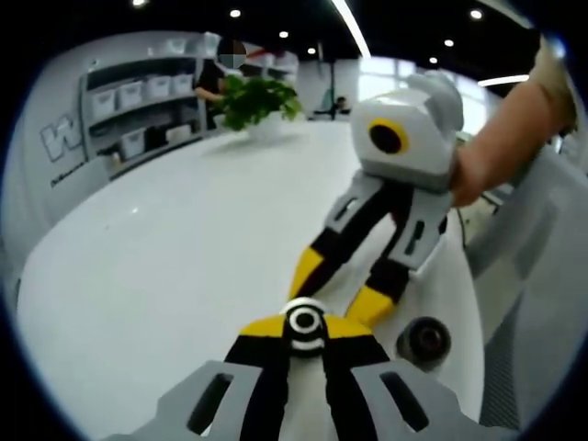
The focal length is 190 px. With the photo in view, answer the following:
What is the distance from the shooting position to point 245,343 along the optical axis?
7.2 centimetres

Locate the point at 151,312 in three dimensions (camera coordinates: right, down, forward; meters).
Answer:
(-0.145, 0.085, 0.133)

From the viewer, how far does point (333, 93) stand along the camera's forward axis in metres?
1.66

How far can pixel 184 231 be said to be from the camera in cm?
24.0

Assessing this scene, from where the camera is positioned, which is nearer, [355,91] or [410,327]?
[410,327]

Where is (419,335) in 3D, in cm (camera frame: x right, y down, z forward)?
(8.2, 7.6, 10.1)

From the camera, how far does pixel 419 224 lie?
0.378 feet

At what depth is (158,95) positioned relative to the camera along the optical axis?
1233 millimetres

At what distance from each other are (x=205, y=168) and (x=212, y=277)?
0.42 m

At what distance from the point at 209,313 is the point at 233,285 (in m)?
0.04

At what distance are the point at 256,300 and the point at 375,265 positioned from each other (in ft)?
0.34

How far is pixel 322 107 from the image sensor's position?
1.75 meters

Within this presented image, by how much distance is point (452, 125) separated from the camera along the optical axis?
0.286ft

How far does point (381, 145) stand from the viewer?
112 mm

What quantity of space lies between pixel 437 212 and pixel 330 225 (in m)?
0.08

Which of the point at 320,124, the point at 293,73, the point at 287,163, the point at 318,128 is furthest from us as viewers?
the point at 293,73

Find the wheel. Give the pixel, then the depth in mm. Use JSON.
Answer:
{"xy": [304, 321], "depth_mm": 124}

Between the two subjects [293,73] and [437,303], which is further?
[293,73]
